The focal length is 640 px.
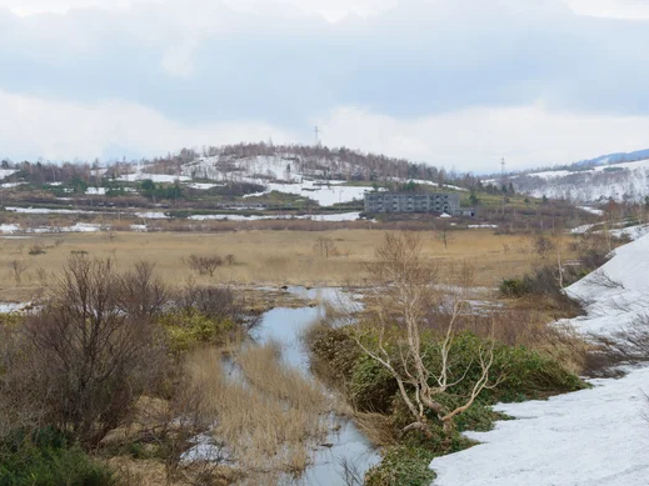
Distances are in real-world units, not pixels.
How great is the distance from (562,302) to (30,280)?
2501 centimetres

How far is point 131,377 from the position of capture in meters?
10.0

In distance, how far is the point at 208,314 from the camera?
20.6 metres

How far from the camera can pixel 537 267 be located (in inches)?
1347

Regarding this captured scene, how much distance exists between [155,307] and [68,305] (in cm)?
907

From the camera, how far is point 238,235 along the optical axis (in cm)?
6734

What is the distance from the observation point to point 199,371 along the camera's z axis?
14.5 m

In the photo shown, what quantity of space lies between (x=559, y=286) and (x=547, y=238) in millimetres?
26097

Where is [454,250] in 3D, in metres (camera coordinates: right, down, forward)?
(10.06, 0.58, 49.45)

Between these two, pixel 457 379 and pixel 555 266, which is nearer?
pixel 457 379

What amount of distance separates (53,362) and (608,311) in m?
17.8

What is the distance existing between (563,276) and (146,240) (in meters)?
39.3

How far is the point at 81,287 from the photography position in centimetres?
924

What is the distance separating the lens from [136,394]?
406 inches

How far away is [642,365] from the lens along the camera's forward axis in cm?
1327

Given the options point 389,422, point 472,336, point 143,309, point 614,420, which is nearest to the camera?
point 614,420

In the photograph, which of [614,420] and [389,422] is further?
[389,422]

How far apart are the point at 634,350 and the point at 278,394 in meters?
7.87

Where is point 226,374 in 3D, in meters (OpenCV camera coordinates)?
(-2.42, 3.26, 15.72)

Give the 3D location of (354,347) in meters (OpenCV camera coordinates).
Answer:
(0.74, 2.58, 15.65)

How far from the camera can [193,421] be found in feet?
35.6

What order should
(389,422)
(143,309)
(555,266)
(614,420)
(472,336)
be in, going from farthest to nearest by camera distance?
(555,266) → (143,309) → (472,336) → (389,422) → (614,420)
